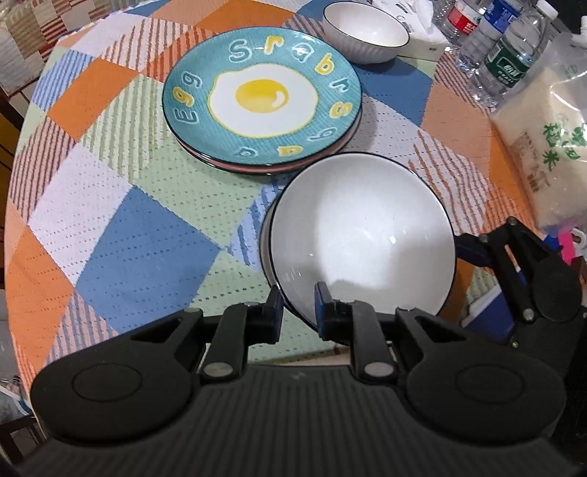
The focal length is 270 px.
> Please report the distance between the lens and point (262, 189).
25.5 centimeters
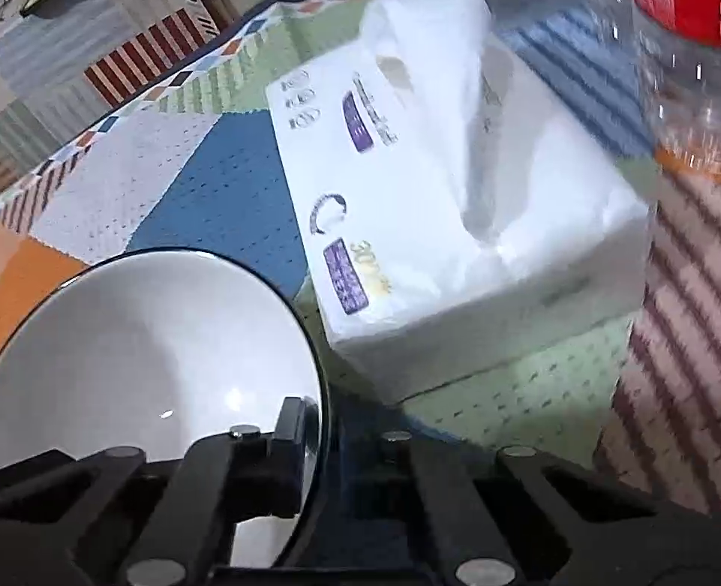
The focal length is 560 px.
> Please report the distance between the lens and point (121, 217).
30.7 centimeters
